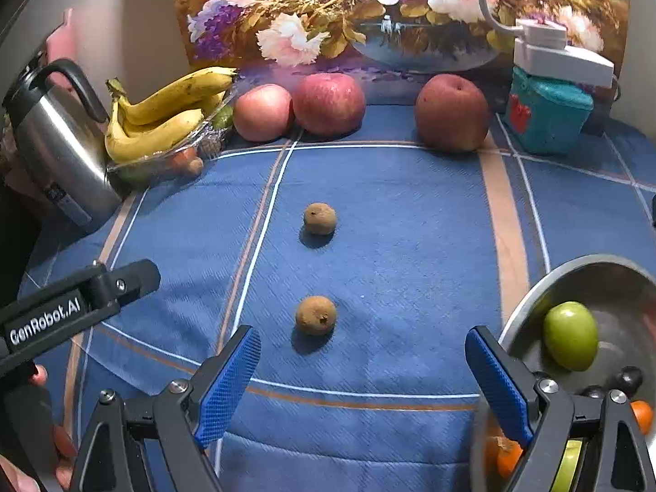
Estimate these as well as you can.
If the bananas were pushed to the right in the image, would it end up nearer the photo's centre?
Answer: Yes.
Moving rightward in the image from the green apple, is the gripper heading toward or away from the small brown fruit at [315, 315]?
Answer: Away from.
Nudging the bananas so it sits further from the image's vertical centre line means moving it which way, right or left?
Answer: Left.
To move the view from the small brown fruit at [315, 315] over to the green apple, should the camera pan left or right?
Answer: Right.
A helper must lay a rope straight from the camera to one object. Which requires the longest rope, the bananas or the green apple?
Answer: The bananas.
